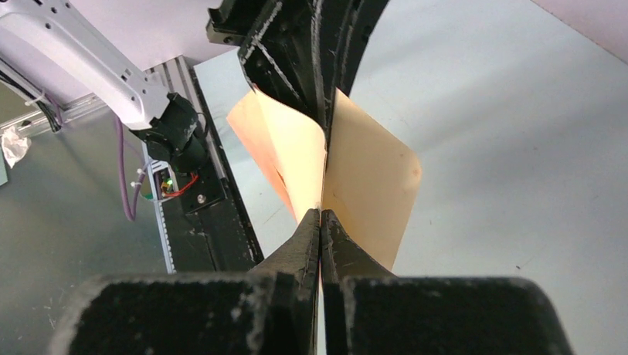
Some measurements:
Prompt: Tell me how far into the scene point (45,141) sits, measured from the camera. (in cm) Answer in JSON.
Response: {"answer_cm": 69.5}

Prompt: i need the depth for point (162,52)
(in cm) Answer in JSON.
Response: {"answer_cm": 74.8}

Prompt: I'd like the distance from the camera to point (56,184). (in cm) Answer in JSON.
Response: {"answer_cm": 63.2}

